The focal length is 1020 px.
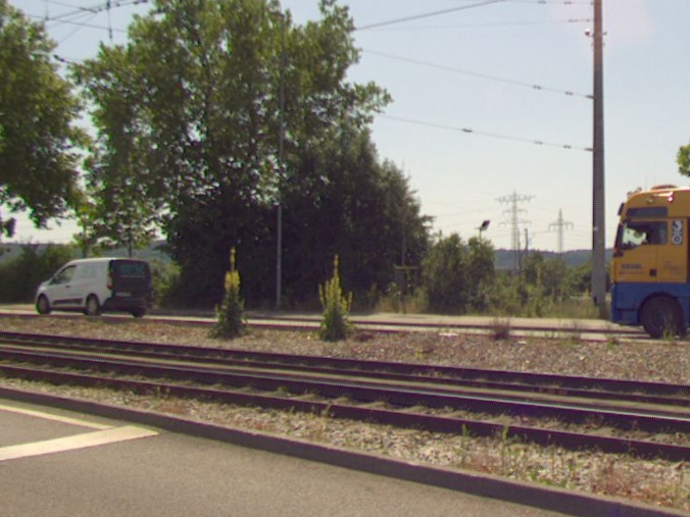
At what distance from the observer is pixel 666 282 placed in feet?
80.4

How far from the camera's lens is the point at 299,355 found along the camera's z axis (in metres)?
19.6

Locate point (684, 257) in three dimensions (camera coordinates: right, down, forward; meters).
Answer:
(8.34, -0.01, 24.20)

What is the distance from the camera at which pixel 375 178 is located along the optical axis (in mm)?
43146

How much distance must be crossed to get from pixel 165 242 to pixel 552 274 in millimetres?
18452

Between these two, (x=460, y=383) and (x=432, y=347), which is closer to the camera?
(x=460, y=383)

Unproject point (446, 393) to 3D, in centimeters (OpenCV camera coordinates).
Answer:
(119, 153, 1182)

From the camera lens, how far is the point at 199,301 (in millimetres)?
45779

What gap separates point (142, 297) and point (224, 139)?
50.0 ft

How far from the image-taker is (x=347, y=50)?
4752cm

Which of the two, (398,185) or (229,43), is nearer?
(398,185)

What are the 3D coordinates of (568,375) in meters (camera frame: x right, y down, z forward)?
(3.17, 1.62, 14.19)

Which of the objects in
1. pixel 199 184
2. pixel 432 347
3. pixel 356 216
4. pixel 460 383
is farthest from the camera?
pixel 199 184

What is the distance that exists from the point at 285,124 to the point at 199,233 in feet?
20.7

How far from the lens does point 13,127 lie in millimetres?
56588

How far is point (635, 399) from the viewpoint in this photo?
1165cm

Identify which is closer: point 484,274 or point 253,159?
point 484,274

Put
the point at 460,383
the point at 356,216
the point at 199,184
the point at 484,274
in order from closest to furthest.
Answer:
the point at 460,383
the point at 484,274
the point at 356,216
the point at 199,184

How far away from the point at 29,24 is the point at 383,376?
2024 inches

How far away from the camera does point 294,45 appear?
43426 mm

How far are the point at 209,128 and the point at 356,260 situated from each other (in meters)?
7.81

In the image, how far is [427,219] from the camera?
45.6 m

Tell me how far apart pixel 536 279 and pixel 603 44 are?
833 centimetres
